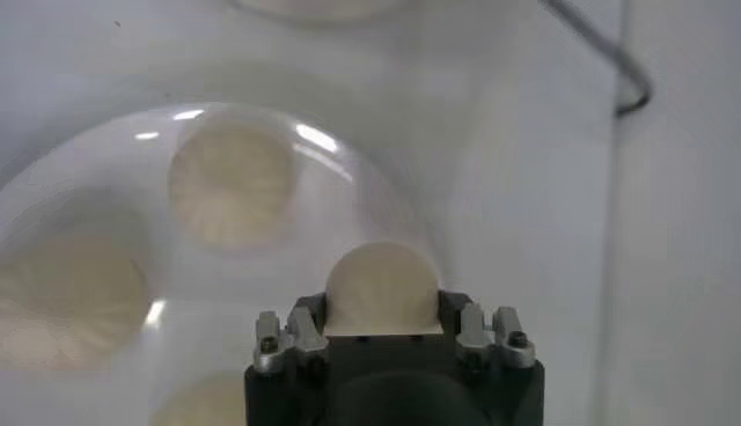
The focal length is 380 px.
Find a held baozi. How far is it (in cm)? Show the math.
Pixel: (382, 287)
Opposite edges: (325, 288), (438, 288)
Size in the image = 438 - 325 = 113 px
True size ≈ 6.7 cm
Distance = focal length * true size / size in the image = 380 * 6.7 / 113 = 22.5 cm
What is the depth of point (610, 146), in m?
0.370
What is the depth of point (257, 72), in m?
0.295
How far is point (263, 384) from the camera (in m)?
0.140
